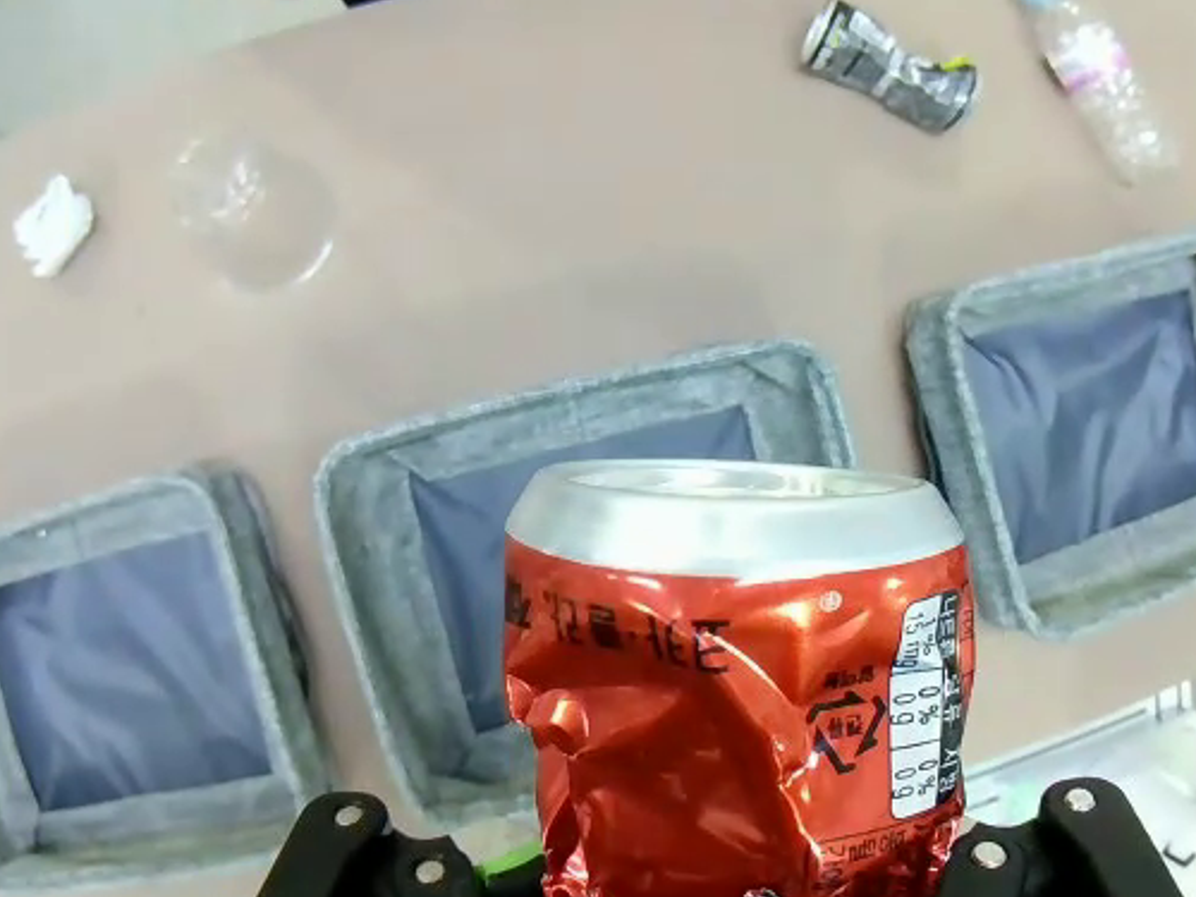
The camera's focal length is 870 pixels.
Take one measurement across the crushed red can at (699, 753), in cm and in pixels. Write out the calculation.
Actual span ≈ 5.2 cm
Opposite edges: (539, 753), (957, 753)
Span in the image = 957 - 539 = 418 px
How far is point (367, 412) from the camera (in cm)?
50.0
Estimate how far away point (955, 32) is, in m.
0.531
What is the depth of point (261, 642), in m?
0.431
